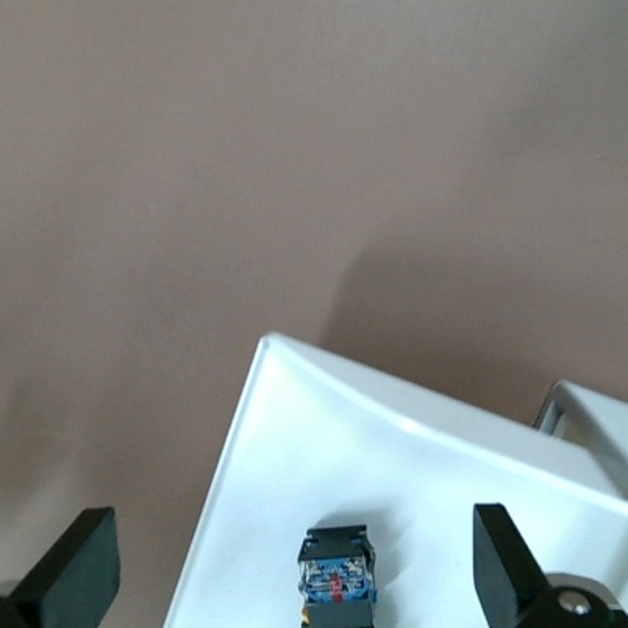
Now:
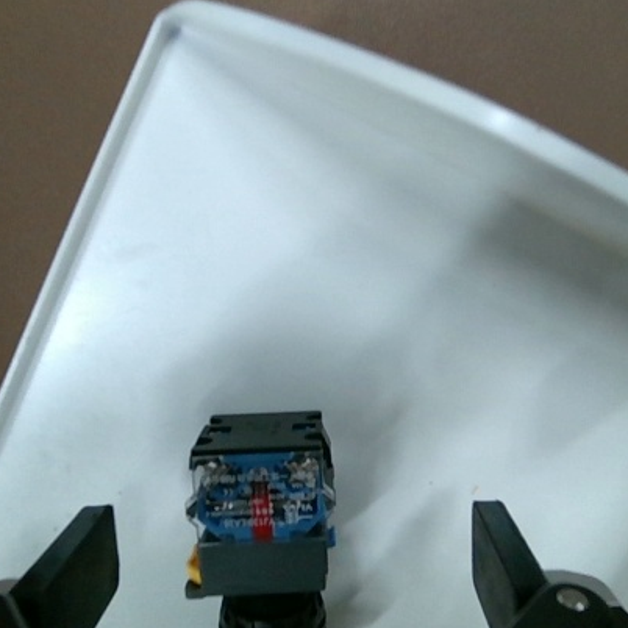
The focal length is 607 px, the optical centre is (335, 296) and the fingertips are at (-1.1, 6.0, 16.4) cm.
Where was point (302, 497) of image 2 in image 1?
[355, 580]
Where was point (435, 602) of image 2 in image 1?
[445, 627]
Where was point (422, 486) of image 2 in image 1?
[429, 563]
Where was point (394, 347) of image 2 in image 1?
[401, 491]
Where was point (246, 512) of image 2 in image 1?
[328, 588]
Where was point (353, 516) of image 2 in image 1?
[390, 581]
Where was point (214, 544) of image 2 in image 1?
[313, 604]
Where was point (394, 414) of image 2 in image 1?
[407, 525]
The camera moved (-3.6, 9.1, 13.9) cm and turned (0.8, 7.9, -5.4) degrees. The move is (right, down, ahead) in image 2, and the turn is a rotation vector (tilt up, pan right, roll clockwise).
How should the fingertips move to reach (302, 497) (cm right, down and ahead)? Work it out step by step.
In image 1: (355, 580)
Lens distortion: small
With the camera's turn undone = (355, 580) rotated by (-0.8, -7.9, 5.4) degrees = (243, 589)
Shift in y = 589 - 497 = 92 px
Pixels from centre = 589 - 296 = 293 px
Depth = (focal length * move down - pixels from centre * move ahead) / shift = (607 * 9.1 - 293 * 13.9) / 92 = (5523.7 - 4072.7) / 92 = 1451 / 92 = 15.8 cm
Right of the camera = (x - centre x) * depth / focal length = (302 - 335) * 15.8 / 607 = -0.9 cm
Down from the camera = (y - centre y) * depth / focal length = (497 - 296) * 15.8 / 607 = 5.2 cm
From the fingertips = (right, down, depth) - fingertips = (-0.9, 5.2, 15.8) - (-1.1, 6.0, 16.4) = (0.2, -0.8, -0.6) cm
Between the fingers? yes
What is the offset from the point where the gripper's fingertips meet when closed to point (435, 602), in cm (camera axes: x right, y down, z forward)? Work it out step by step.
In image 1: (445, 627)
Lens distortion: small
With the camera's turn undone = (445, 627) rotated by (-0.8, -7.9, 5.4) degrees = (329, 639)
Shift in x = 329 - 435 = -106 px
Pixels from centre = 329 - 335 = -6 px
Depth = (focal length * move right - pixels from centre * move ahead) / shift = (607 * (-3.6) - (-6) * 13.9) / (-106) = (-2185.2 - (-83.4)) / (-106) = -2101.8 / (-106) = 19.8 cm
Right of the camera = (x - centre x) * depth / focal length = (435 - 335) * 19.8 / 607 = 3.3 cm
Down from the camera = (y - centre y) * depth / focal length = (602 - 296) * 19.8 / 607 = 10.0 cm
From the fingertips = (right, down, depth) - fingertips = (3.3, 10.0, 19.8) - (-1.1, 6.0, 16.4) = (4.4, 4.0, 3.4) cm
Between the fingers? no
